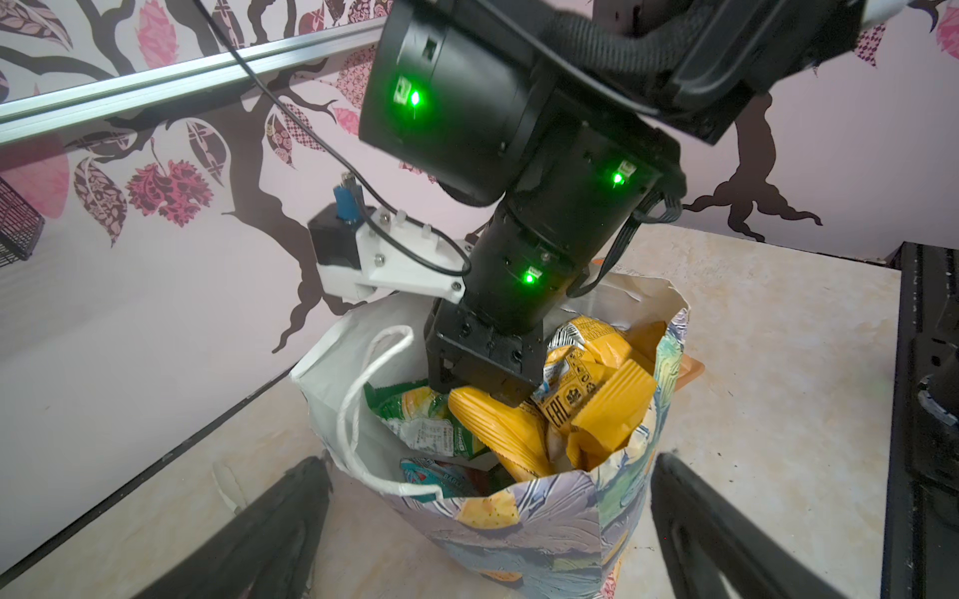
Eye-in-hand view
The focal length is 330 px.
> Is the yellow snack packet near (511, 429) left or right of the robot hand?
right
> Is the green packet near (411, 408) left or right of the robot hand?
left
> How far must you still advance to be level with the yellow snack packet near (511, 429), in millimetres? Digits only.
74
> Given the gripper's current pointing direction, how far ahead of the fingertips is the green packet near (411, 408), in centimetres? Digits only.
13.2
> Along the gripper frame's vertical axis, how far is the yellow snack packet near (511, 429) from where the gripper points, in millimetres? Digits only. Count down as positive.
66
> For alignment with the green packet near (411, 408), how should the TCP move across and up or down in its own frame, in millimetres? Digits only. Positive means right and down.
[-55, 110]
